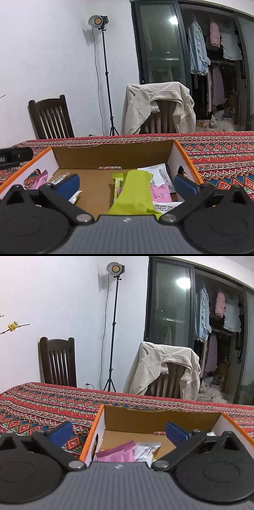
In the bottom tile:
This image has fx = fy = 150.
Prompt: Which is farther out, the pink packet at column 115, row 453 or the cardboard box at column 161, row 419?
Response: cardboard box

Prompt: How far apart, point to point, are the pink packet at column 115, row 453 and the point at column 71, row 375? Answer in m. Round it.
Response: 0.96

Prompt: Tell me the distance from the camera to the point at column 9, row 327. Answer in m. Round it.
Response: 0.32

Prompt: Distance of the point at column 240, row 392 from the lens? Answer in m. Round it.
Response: 2.05

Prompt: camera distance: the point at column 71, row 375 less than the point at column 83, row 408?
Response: no

